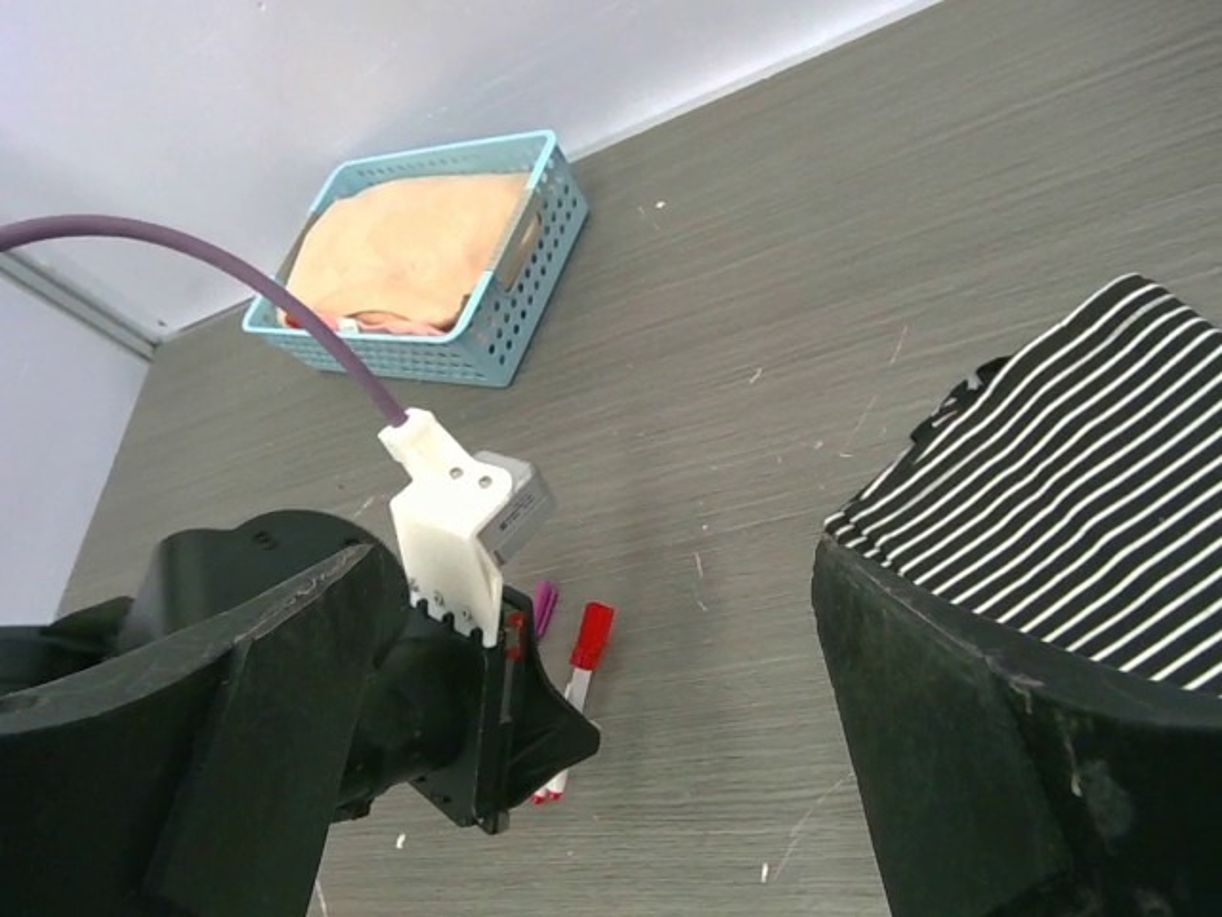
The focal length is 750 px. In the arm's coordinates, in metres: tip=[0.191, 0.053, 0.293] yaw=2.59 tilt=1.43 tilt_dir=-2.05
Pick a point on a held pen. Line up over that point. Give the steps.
Held pen: at (590, 640)
Going straight down, the gripper lands at: (855, 771)
Gap right in the picture ≈ -0.142 m
Gap up in the picture ≈ 0.084 m
Picture right, in the arm's axes = (cos(yaw), sin(yaw)) = (cos(2.59), sin(2.59)) = (-0.852, 0.524)
Picture up, in the arm's axes = (-sin(yaw), cos(yaw)) = (-0.524, -0.852)
Move = gap right × picture right + gap up × picture up = -0.142 × (-0.852, 0.524) + 0.084 × (-0.524, -0.852) = (0.077, -0.146) m
New position = tip + move = (0.191, 0.053) + (0.077, -0.146) = (0.268, -0.093) m
Length of the move = √(0.077² + (-0.146)²) = 0.165 m
Lined up before the move (within 0.02 m)? 0.165 ≥ 0.02, so no
